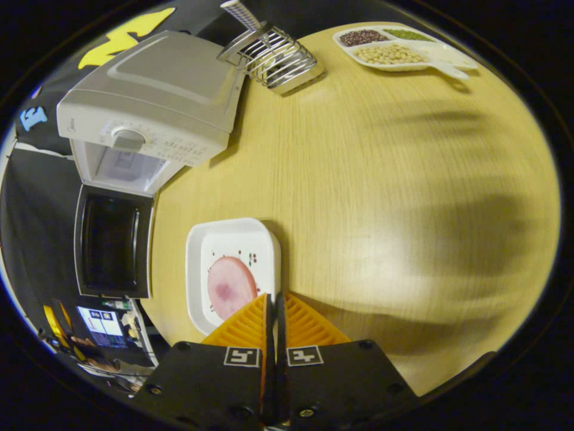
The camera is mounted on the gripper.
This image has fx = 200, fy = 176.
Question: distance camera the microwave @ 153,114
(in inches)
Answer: 5.3 inches.

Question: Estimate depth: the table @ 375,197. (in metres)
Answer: 0.111 metres.

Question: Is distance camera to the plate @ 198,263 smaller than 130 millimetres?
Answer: No.

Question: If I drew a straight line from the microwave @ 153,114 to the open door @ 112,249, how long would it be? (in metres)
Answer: 0.447 metres.

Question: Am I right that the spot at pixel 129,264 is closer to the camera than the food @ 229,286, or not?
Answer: No.

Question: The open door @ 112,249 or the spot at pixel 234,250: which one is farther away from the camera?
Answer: The open door @ 112,249.

